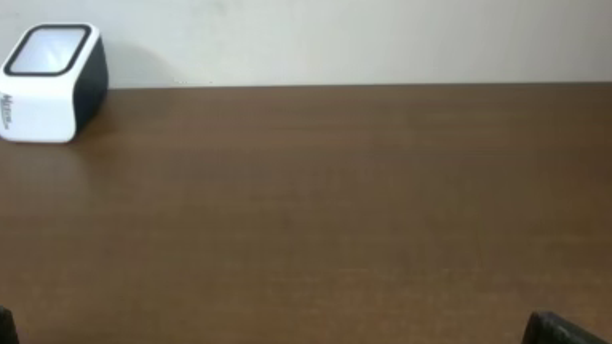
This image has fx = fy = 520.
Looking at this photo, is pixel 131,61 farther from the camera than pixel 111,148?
yes
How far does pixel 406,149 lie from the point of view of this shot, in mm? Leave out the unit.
499
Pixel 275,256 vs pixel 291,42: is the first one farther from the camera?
no
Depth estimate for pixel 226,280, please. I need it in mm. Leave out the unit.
349
